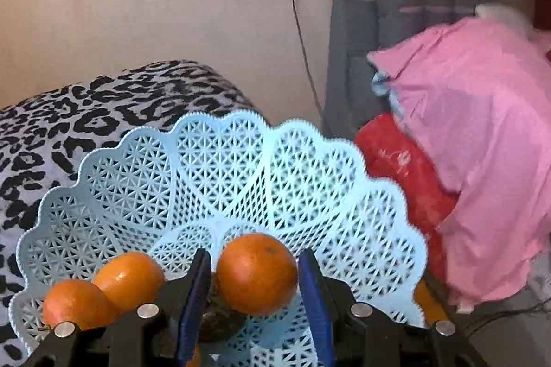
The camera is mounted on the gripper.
Not the length, the width: how wide is the orange at (256, 270)? [cm] Digits only.
3.3
The orange at (256, 270) is how far from the camera? [cm] Digits only.
10.6
The light blue lattice basket at (207, 182) or the pink blanket at (485, 104), which one's closer?
light blue lattice basket
